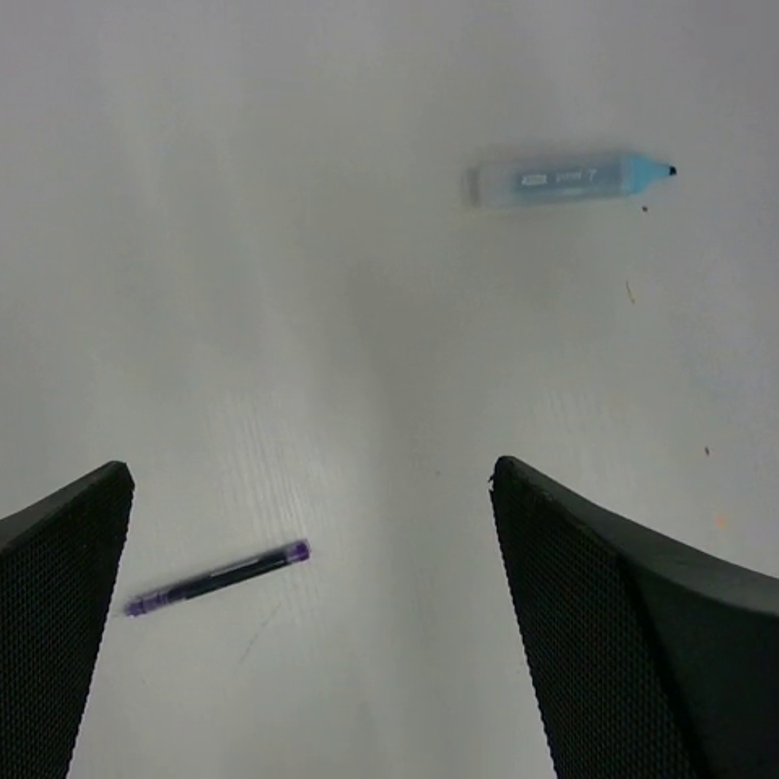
Q1. the marker seen at 296,552 less than 9.5 cm from the end effector fingertips
A1. No.

